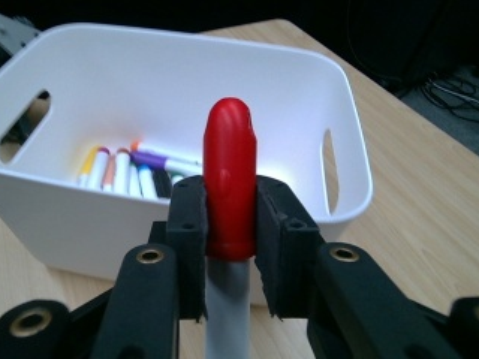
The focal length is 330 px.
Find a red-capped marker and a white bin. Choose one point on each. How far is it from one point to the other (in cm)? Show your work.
Red-capped marker: at (229, 180), depth ≈ 9.3 cm
White bin: at (110, 217), depth ≈ 19.2 cm
Gap across the image ≈ 6.6 cm
Depth gap = 19.2 - 9.3 = 9.9 cm
Total distance = sqrt(gap across the image^2 + depth gap^2) = sqrt(6.6^2 + 9.9^2) = 11.9 cm
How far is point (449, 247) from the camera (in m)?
0.330
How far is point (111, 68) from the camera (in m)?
0.319
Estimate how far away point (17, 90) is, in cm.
25.5
